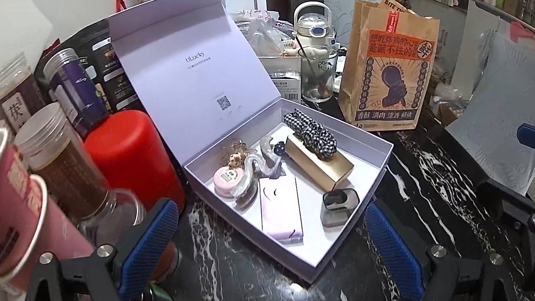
### Guess how far the black-and-white checked fabric scrunchie @ 319,140 is from the lens. In inches, please.
Approximately 12.6 inches.

### How distant is the small smoky translucent case @ 340,203 from the black-and-white checked fabric scrunchie @ 319,140? In inches, please.
~3.5 inches

### How wide does the hand have to open to take the black-and-white checked fabric scrunchie @ 319,140? In inches, please.
Just about 1.4 inches.

